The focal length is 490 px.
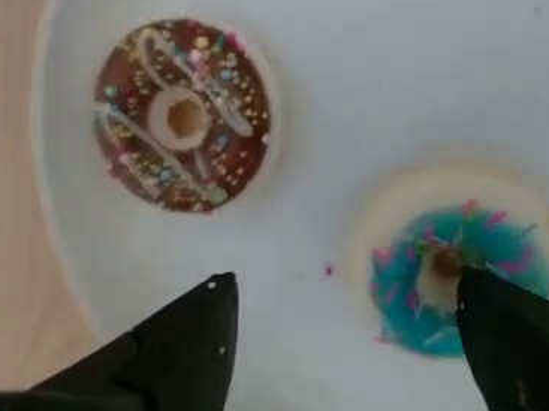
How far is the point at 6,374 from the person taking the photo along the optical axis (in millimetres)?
185

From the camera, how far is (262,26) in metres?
0.108

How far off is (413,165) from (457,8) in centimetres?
3.5

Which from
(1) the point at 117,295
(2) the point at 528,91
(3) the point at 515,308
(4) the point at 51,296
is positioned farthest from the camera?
(4) the point at 51,296

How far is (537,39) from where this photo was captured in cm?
10.1

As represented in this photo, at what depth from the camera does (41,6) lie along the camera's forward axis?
135mm

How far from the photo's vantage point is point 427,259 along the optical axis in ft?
0.366

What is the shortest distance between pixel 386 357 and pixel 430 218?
0.130ft

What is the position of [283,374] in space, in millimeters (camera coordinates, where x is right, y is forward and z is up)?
(3, 133, -46)

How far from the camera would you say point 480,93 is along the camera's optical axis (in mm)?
107

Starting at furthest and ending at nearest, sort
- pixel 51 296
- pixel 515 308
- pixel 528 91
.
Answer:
pixel 51 296 > pixel 528 91 > pixel 515 308

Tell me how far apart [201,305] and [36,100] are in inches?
3.60

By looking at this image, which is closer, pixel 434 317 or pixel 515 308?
pixel 515 308

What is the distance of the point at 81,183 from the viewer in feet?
0.416

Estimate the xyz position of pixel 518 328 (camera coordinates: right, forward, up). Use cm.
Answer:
(4.0, 7.8, -2.0)

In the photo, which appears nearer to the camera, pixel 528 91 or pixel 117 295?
pixel 528 91

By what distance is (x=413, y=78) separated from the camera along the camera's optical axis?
0.107m

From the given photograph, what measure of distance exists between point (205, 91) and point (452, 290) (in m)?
0.074

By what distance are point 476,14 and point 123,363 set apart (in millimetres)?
95

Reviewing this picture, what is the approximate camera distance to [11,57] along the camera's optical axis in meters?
0.143

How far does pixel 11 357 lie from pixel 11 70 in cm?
10.4

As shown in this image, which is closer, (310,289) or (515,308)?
(515,308)

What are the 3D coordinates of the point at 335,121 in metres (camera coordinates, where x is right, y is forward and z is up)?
(0.014, 0.112, 0.019)
